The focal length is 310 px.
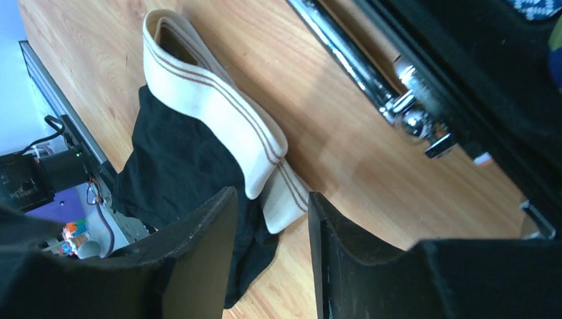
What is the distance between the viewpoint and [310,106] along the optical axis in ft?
0.50

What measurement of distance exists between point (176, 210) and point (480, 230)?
0.26 meters

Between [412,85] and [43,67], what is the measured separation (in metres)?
0.72

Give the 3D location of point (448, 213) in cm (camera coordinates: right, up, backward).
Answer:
(6.7, -2.2, -12.1)

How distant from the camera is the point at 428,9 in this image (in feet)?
0.22

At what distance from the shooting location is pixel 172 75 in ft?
0.57

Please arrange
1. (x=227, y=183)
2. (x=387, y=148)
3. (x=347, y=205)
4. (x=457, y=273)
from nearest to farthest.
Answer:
(x=457, y=273), (x=387, y=148), (x=347, y=205), (x=227, y=183)

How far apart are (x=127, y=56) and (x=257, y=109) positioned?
7.48 inches

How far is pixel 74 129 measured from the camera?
537mm

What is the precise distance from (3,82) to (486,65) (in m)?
0.87

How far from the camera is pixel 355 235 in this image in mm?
86

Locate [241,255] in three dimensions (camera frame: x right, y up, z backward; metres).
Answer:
(-0.030, -0.072, -0.232)

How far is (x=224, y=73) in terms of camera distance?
0.609 ft

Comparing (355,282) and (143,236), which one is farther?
(143,236)

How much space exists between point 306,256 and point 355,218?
5.6 cm

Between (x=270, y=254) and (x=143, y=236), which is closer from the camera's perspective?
(x=270, y=254)

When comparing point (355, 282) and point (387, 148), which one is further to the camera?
point (387, 148)

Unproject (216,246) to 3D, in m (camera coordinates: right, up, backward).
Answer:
(-0.021, -0.029, -0.102)

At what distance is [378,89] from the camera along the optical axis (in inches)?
4.44

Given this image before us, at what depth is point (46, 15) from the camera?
0.42 m

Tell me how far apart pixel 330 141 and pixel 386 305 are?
0.365ft

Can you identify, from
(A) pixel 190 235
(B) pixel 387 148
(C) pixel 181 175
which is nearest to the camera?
(A) pixel 190 235

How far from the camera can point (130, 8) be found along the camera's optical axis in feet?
0.80
